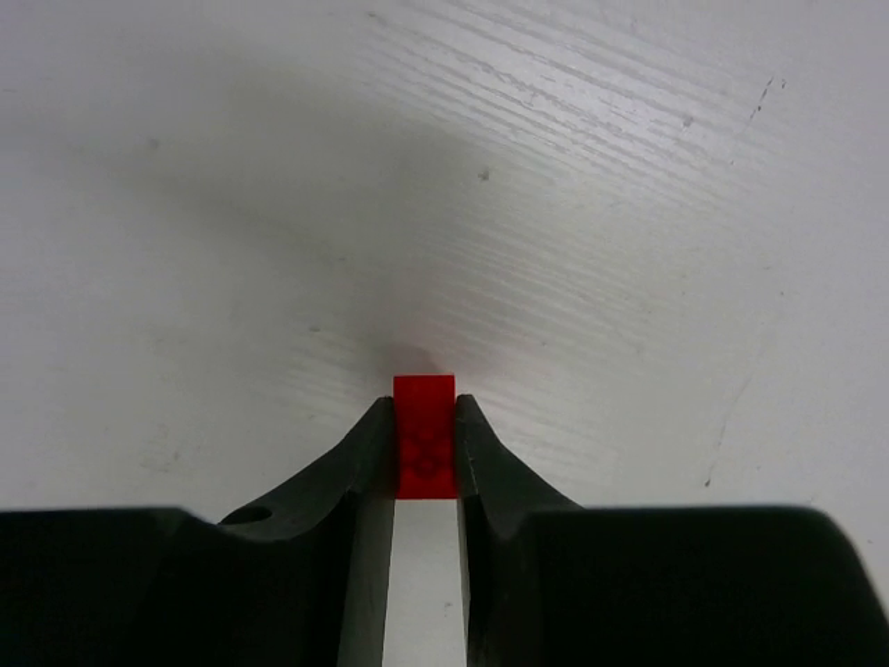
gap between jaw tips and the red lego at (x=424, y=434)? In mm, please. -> 7
